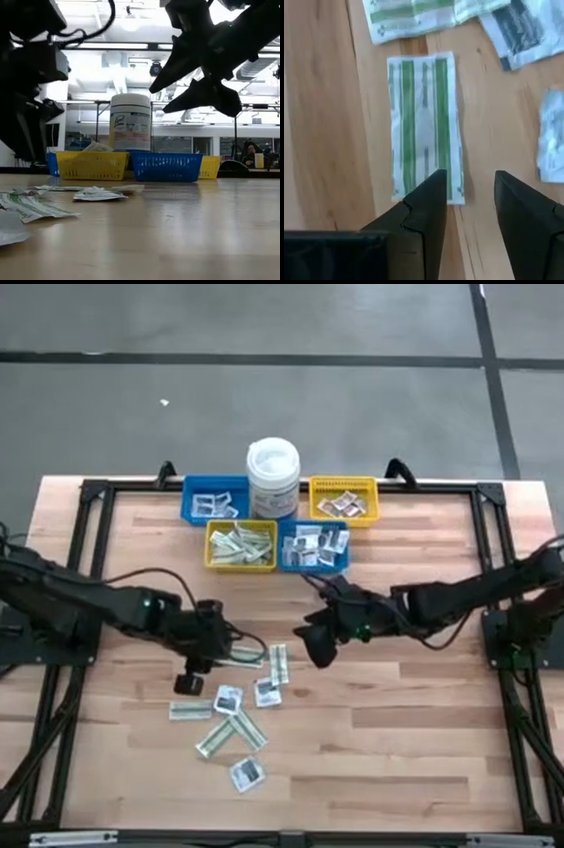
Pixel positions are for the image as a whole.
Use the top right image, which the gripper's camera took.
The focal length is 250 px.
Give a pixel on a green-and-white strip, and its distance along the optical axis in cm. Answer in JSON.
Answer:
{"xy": [422, 123], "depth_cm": 14.9}

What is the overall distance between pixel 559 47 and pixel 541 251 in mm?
129

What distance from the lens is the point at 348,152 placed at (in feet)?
0.50

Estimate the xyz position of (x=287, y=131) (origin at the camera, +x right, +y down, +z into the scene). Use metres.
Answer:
(-0.080, -0.005, 0.158)

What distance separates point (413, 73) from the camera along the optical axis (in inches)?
6.07

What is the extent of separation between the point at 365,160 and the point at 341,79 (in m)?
0.05

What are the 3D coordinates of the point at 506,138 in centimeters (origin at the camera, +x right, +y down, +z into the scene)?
(4.8, -0.1, 14.3)

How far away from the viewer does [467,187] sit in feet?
0.47

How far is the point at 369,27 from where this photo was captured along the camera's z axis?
16.1cm

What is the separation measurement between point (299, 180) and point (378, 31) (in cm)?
10.1

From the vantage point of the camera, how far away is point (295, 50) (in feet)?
0.54

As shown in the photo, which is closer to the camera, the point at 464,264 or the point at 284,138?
the point at 464,264

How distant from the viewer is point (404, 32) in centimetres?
15.7

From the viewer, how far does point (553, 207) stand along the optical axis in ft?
0.22

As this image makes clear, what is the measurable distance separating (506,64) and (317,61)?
11.6 cm

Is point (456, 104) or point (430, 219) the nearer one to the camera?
point (430, 219)

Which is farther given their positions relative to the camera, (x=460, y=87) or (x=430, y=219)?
(x=460, y=87)

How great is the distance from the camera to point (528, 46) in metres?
0.15
